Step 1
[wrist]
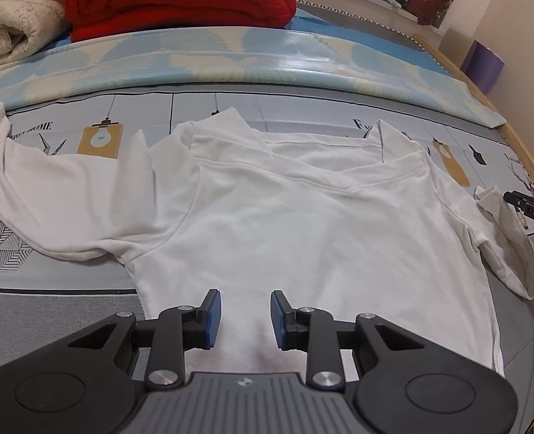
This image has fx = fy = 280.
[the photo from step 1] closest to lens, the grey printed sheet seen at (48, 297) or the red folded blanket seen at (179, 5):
The grey printed sheet
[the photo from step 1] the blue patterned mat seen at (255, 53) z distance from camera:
523 mm
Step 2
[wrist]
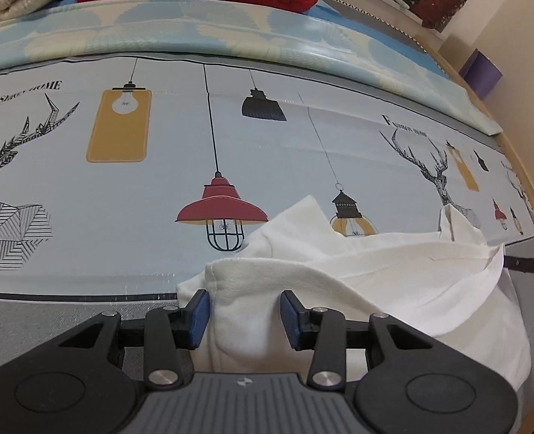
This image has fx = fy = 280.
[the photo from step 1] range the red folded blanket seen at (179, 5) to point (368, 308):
711 mm
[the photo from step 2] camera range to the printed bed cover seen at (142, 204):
221 mm
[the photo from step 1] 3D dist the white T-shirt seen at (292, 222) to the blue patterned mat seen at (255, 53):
415 mm
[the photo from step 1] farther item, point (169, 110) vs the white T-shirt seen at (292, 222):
Point (169, 110)
